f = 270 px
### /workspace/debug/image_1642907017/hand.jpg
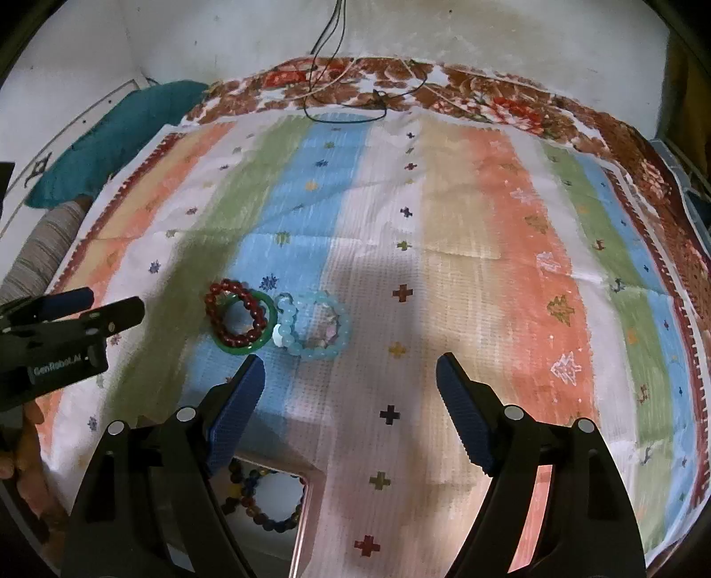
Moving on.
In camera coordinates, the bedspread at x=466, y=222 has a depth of 31.4 cm.
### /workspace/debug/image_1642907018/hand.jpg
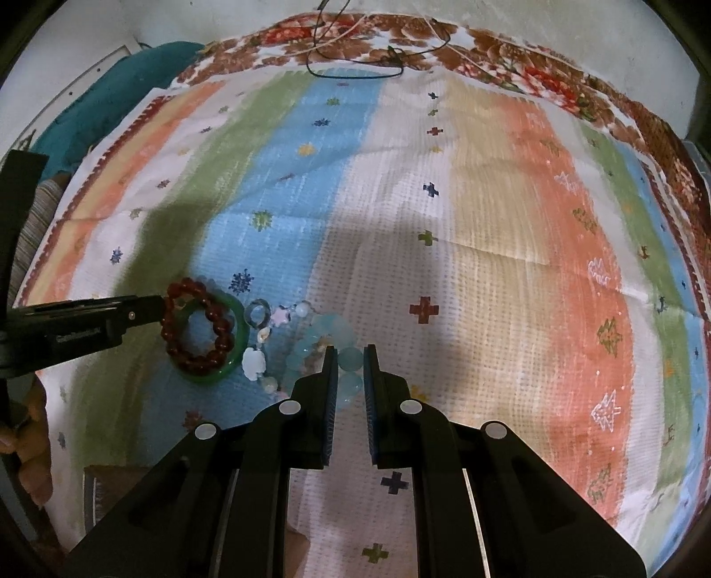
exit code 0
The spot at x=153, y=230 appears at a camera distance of 23.5 cm.
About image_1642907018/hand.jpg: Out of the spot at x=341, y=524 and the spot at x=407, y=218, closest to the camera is the spot at x=341, y=524.
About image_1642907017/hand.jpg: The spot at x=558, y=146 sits 45.3 cm from the camera.
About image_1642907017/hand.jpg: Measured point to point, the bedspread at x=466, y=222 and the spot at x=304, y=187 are 22.9 cm apart.
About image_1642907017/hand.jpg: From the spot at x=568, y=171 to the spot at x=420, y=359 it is 52.7 cm.
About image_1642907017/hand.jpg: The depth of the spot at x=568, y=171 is 40.0 cm.
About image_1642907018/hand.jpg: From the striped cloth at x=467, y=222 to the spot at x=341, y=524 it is 24.5 cm.
